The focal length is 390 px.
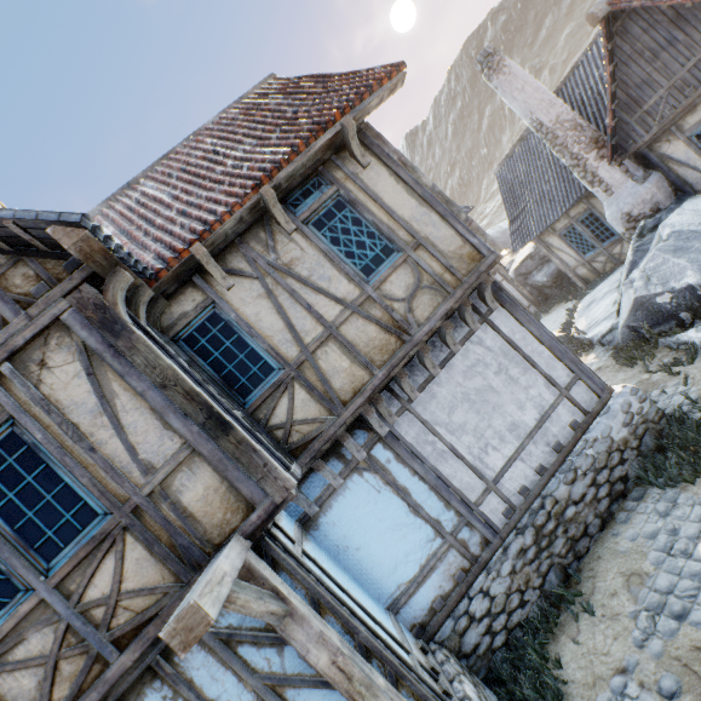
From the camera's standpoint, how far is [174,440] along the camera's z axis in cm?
385

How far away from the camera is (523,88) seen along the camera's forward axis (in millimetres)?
11134

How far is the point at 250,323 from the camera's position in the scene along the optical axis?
5.35 meters

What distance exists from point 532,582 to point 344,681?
346 cm

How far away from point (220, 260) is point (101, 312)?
72.7 inches

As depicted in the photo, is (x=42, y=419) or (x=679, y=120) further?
(x=679, y=120)

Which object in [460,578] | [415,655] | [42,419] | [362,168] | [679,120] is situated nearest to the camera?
[42,419]

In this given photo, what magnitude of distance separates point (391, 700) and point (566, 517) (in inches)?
149

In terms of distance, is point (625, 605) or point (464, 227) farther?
point (464, 227)

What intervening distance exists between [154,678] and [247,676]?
0.86m

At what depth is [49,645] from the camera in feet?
11.1

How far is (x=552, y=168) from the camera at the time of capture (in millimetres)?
13857

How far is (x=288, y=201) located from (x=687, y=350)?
7.55 meters

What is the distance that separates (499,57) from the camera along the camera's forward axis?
11245mm

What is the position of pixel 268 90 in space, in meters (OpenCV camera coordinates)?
(-1.68, -5.33, 8.20)

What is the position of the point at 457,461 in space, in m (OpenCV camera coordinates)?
(1.65, 1.72, 5.87)

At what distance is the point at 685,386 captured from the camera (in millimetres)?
6653

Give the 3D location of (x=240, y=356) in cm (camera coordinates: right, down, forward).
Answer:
(-148, 9, 524)

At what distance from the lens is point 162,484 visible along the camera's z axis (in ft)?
12.3

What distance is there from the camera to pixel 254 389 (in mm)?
5176

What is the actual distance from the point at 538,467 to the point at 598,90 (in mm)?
12132

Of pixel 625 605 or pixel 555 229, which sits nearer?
pixel 625 605

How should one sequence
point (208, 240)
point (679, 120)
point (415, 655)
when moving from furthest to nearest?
1. point (679, 120)
2. point (208, 240)
3. point (415, 655)
